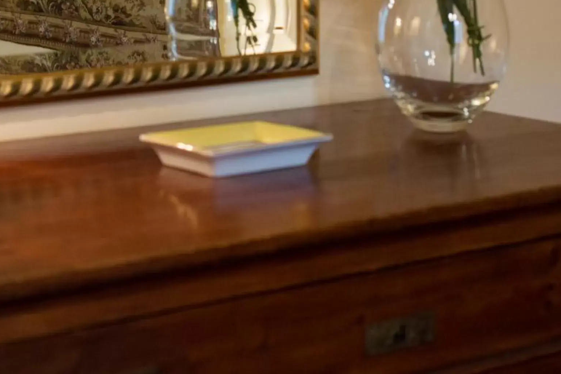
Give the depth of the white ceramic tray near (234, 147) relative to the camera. That's 1.99 m.
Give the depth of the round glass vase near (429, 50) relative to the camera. That's 2.27 m.
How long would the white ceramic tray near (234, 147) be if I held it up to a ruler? It's about 0.22 m long.
